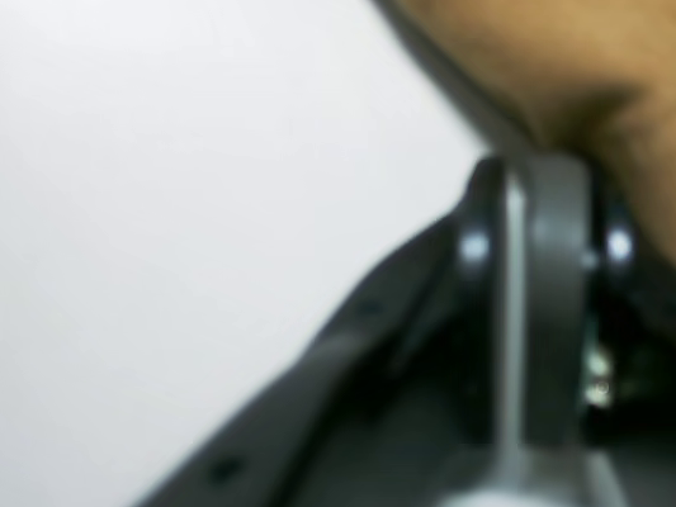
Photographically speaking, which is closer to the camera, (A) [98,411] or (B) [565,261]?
(B) [565,261]

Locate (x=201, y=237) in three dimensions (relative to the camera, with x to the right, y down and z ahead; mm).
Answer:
(-23, -3, 135)

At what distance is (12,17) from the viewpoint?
13.1 centimetres

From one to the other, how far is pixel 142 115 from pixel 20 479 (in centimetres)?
6.3

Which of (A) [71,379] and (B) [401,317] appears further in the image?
(A) [71,379]

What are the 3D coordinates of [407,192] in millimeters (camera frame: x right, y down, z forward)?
(14, -12, 139)

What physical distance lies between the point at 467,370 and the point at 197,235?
0.059m

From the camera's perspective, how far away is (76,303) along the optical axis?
0.132m

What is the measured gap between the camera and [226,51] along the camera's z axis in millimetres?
135

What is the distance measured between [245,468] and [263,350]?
67mm

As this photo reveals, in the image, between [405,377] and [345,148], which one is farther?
[345,148]

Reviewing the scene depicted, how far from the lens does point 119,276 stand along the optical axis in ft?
0.436

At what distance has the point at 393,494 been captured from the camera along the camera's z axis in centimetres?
8.9

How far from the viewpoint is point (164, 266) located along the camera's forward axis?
134 millimetres

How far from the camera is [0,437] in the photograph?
0.426 feet

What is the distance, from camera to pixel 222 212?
0.135 metres

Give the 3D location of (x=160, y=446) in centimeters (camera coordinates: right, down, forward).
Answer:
(-2.9, 3.4, 13.3)

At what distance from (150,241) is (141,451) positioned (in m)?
0.036

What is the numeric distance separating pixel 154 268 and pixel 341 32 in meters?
0.056

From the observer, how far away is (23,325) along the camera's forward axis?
131 millimetres

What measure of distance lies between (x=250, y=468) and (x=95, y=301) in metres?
0.073
